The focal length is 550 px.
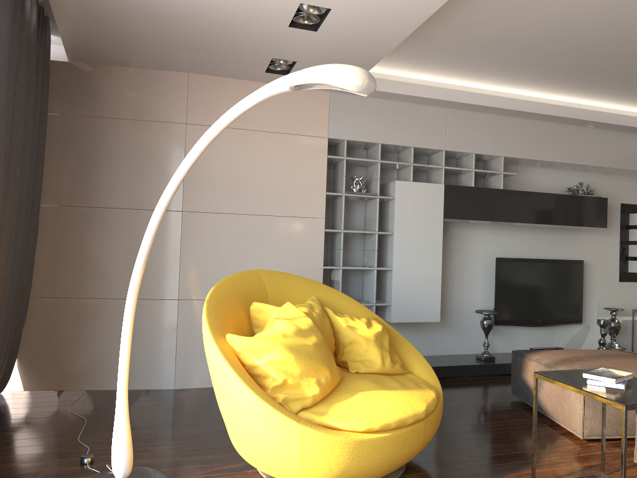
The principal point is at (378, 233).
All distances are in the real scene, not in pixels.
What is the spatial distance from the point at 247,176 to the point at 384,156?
1422 mm

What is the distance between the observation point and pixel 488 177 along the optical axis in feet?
18.3

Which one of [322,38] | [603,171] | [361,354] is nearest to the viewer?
[361,354]

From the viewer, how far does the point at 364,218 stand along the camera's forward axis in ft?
17.1

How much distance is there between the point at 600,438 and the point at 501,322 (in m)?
2.23

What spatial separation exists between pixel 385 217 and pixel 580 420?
2.48 metres

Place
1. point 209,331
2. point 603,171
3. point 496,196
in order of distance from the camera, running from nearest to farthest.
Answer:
point 209,331, point 496,196, point 603,171

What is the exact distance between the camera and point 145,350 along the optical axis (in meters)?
4.24

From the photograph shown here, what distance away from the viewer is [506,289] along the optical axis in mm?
5617

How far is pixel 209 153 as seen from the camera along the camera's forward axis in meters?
4.39

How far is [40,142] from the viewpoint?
12.5ft

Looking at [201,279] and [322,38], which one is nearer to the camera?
[322,38]

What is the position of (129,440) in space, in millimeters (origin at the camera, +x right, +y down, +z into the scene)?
(-1136, 943, 2488)

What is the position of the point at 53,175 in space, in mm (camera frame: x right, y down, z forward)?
(-2464, -442, 4151)

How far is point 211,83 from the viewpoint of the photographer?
4.41m

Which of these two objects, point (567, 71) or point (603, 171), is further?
point (603, 171)

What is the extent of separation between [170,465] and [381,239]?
9.47ft

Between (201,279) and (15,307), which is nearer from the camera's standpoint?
(15,307)

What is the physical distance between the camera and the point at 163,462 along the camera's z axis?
9.35ft

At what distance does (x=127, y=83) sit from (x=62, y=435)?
8.47 feet

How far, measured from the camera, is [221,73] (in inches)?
171

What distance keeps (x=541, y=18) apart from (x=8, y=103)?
318 cm

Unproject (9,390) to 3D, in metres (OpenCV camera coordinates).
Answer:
(-2.75, 1.16, 4.06)
